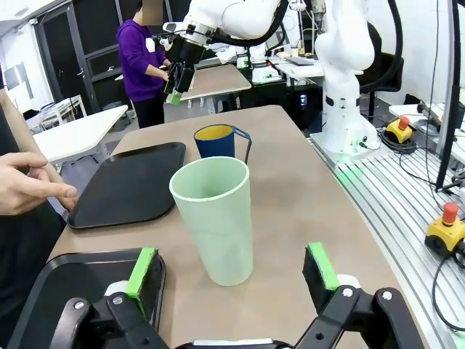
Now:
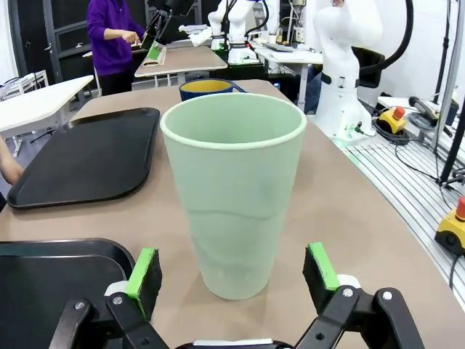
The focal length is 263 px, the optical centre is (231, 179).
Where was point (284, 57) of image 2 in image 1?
[304, 71]
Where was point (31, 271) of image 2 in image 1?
[91, 272]
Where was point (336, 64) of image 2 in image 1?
[337, 87]
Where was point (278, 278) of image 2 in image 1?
[257, 273]
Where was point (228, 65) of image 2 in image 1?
[252, 85]
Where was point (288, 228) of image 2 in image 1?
[271, 238]
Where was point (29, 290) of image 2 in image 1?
[90, 284]
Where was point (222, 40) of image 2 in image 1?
[246, 58]
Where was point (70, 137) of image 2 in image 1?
[113, 170]
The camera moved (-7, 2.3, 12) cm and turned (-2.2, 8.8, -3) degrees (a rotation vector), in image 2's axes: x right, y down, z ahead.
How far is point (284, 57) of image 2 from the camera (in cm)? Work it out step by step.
Same point in image 1: (304, 71)
Lens distortion: too large to triangulate
Estimated depth: about 174.6 cm
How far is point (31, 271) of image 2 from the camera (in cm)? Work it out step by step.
Same point in image 1: (91, 272)
Lens distortion: too large to triangulate
Estimated depth: about 22.4 cm
